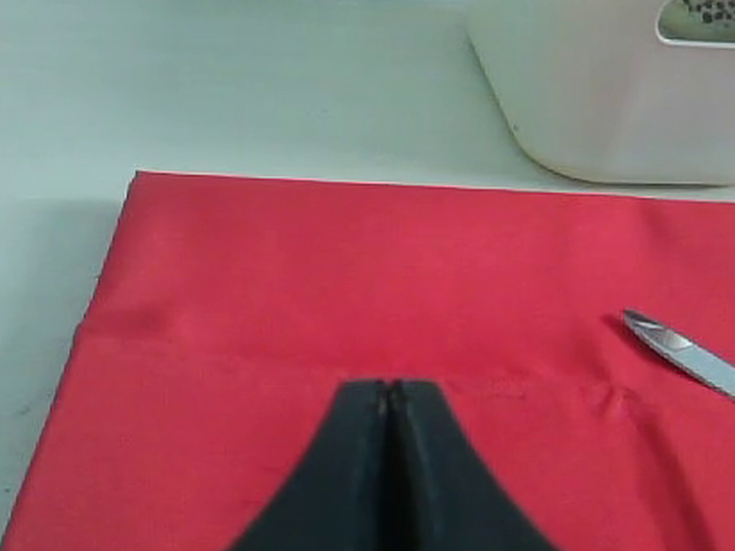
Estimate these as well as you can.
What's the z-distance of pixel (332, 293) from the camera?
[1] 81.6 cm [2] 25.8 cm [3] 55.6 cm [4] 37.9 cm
[4]
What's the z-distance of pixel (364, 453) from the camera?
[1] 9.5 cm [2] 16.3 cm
[1]
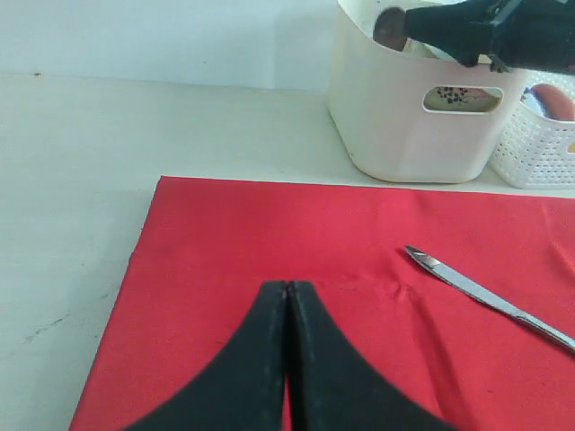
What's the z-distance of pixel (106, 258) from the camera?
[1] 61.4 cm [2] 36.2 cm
[2]
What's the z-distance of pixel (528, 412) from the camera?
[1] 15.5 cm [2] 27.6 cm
[2]
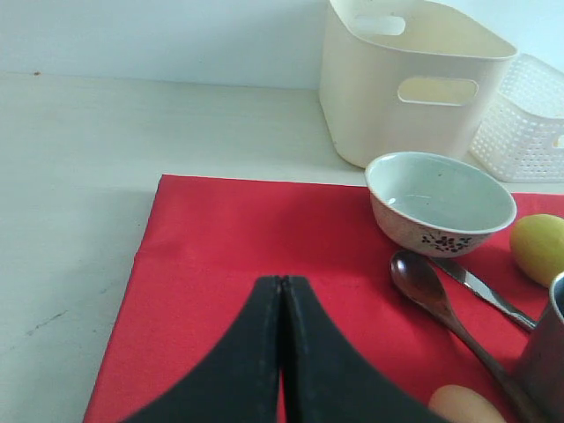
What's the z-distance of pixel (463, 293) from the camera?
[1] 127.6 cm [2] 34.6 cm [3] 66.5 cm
[2]
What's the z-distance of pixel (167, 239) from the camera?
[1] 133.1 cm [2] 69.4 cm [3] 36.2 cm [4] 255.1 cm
[3]
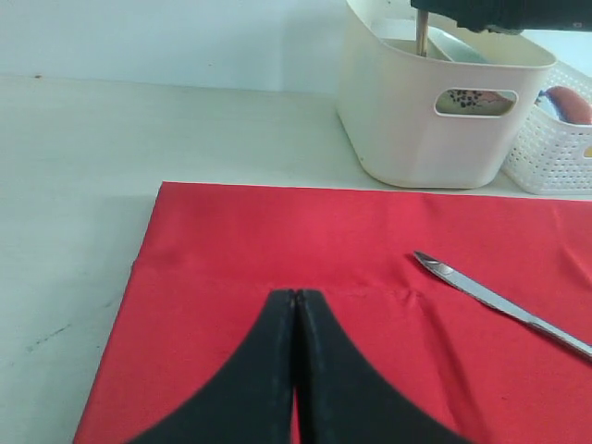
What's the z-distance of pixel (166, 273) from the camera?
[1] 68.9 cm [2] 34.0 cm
[2]
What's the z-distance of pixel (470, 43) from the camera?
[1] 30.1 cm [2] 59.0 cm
[2]
